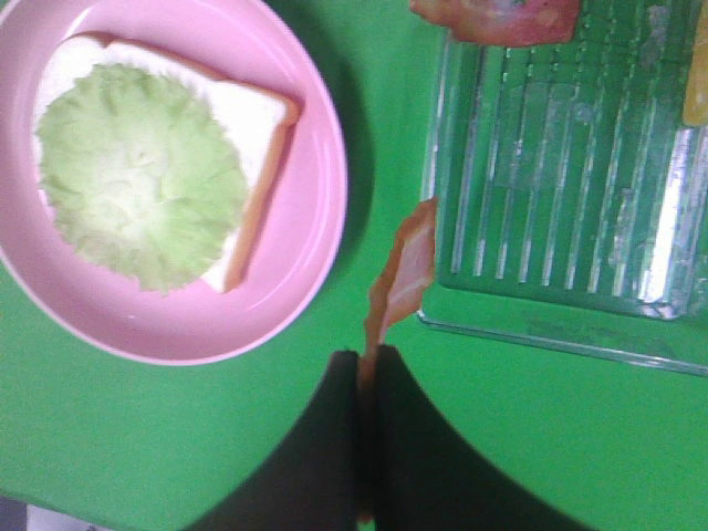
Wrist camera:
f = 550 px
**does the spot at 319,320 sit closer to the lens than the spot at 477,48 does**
No

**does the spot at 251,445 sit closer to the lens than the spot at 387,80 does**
No

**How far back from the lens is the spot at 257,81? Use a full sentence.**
Looking through the camera, the spot at 257,81 is about 28.0 cm away.

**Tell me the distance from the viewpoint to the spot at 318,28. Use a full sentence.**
In this image, the depth of the spot at 318,28 is roughly 27.7 cm.

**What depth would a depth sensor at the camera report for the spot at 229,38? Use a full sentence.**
The camera sees the spot at 229,38 at a depth of 27.9 cm.

